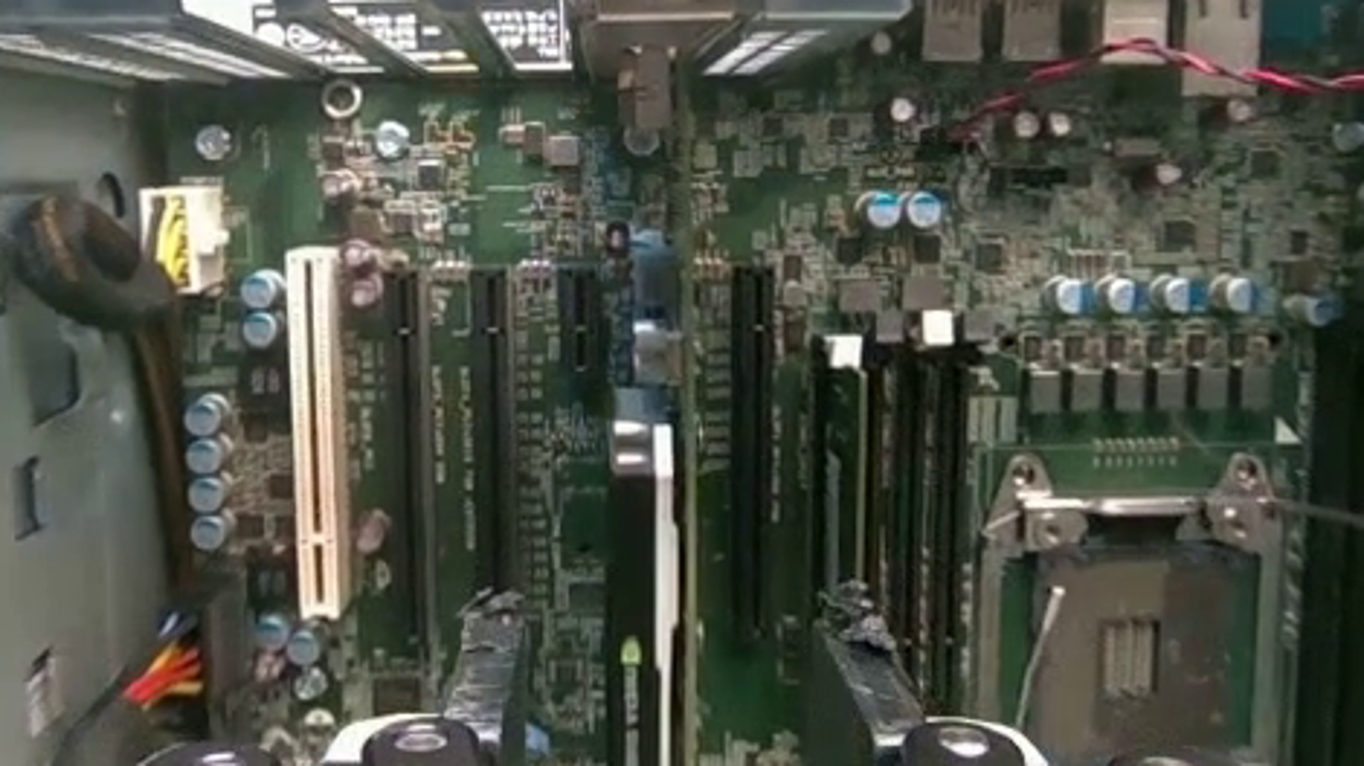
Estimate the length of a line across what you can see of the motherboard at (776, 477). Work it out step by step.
Real size ≈ 27.4 cm
Edges: (202, 557), (1312, 404)
Size in the image = sqrt((1312 - 202)^2 + (557 - 404)^2) = 1120 px
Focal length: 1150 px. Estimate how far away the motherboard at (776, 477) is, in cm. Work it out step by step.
Distance from the camera = focal length * real size / size in the image = 1150 * 27.4 / 1120 = 28.1 cm
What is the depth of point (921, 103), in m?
0.269
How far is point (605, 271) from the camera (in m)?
0.272
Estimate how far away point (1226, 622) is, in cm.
28.4
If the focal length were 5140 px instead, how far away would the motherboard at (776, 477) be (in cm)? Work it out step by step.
Distance from the camera = focal length * real size / size in the image = 5140 * 27.4 / 1120 = 125.7 cm
